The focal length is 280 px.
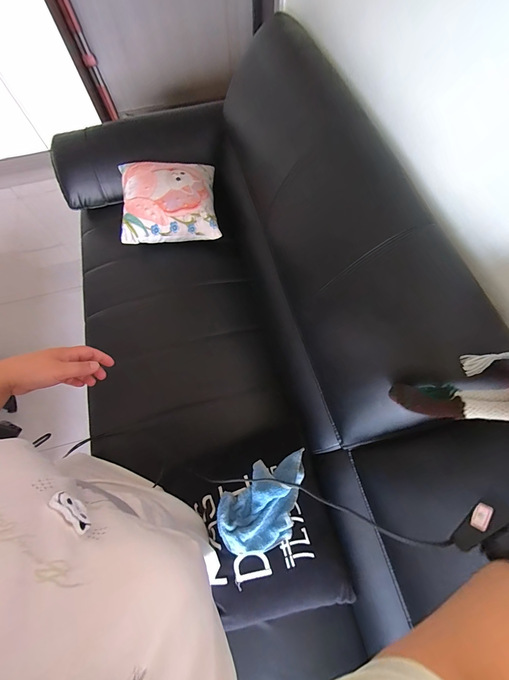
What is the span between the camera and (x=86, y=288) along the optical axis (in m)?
1.032

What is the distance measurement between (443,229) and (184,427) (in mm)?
772

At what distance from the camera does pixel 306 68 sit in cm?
76.3

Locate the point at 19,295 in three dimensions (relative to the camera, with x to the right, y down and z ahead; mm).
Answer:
(-1232, -230, 1476)

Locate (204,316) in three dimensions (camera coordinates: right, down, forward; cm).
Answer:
(-20.4, -9.5, 115.1)

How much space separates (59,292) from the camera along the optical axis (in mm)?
1509

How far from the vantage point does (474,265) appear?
1.646ft

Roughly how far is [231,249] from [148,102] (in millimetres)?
1685

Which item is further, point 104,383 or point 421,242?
point 104,383

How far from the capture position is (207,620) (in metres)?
0.220

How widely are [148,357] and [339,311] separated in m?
0.601

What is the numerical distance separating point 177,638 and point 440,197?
1339mm

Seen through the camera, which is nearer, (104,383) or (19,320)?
(104,383)

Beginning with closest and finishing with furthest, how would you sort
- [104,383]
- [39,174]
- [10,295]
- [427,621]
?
[427,621] < [104,383] < [10,295] < [39,174]

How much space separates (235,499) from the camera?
0.631m

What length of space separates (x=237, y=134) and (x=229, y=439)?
1.067m

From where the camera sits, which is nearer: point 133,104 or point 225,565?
point 225,565

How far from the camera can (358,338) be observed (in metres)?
0.632

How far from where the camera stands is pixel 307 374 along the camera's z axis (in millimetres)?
823

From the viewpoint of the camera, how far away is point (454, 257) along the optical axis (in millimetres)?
513

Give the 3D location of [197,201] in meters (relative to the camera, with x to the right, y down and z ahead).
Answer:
(-0.197, -0.477, 0.977)

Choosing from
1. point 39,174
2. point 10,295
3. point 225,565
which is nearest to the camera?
point 225,565

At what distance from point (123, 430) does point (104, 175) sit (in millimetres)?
953
